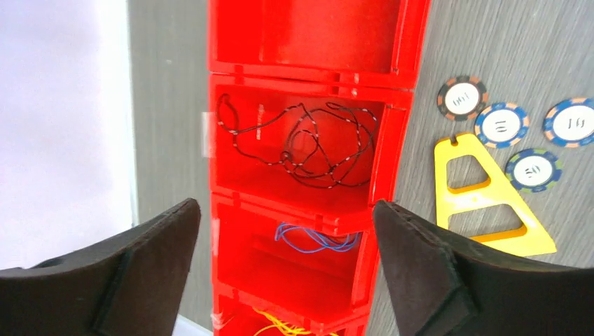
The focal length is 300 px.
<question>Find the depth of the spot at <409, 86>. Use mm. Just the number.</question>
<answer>252</answer>
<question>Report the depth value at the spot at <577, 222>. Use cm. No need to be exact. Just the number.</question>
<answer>26</answer>
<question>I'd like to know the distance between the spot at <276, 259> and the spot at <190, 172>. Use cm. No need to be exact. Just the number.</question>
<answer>17</answer>
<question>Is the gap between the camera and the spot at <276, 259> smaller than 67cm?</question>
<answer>Yes.</answer>
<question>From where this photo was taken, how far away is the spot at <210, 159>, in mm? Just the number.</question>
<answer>305</answer>
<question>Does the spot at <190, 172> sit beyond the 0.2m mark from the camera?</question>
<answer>Yes.</answer>
